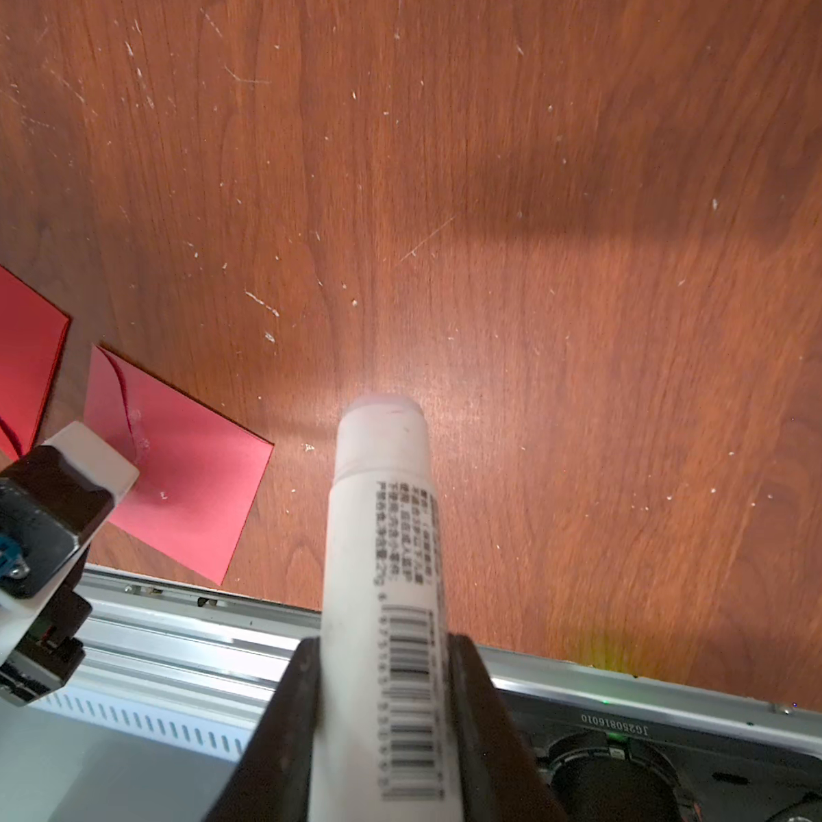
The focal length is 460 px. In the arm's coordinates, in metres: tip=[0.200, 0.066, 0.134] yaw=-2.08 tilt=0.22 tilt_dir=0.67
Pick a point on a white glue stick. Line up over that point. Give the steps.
White glue stick: pixel (383, 740)
Where the gripper would land: (449, 416)
Offset right in the image ≈ 0.003 m
Offset up in the image ≈ 0.014 m (measured parallel to the ground, though from here the point appears below the landing spot)
Image right, in the arm's axes = (cos(yaw), sin(yaw)) = (cos(-2.08), sin(-2.08)) = (-0.487, -0.873)
Image up, in the arm's axes = (-sin(yaw), cos(yaw)) = (0.873, -0.487)
Move = offset right × image right + offset up × image up = 0.003 × (-0.487, -0.873) + 0.014 × (0.873, -0.487) = (0.011, -0.009) m
New position = tip + move = (0.200, 0.066) + (0.011, -0.009) = (0.211, 0.057) m
Distance to move = √(0.011² + (-0.009)²) = 0.014 m
Lined up already (within 0.02 m)? 0.014 < 0.02, so yes
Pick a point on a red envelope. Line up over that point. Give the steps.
Red envelope: pixel (201, 460)
Where the gripper would land: (449, 416)
Offset right in the image ≈ -0.133 m
Offset up in the image ≈ -0.039 m
Image right, in the arm's axes = (cos(yaw), sin(yaw)) = (cos(-2.08), sin(-2.08)) = (-0.487, -0.873)
Image up, in the arm's axes = (-sin(yaw), cos(yaw)) = (0.873, -0.487)
Move = offset right × image right + offset up × image up = -0.133 × (-0.487, -0.873) + (-0.039) × (0.873, -0.487) = (0.031, 0.135) m
New position = tip + move = (0.200, 0.066) + (0.031, 0.135) = (0.231, 0.201) m
Distance to move = √(0.031² + 0.135²) = 0.139 m
Lined up already (within 0.02 m)? 0.139 ≥ 0.02, so no
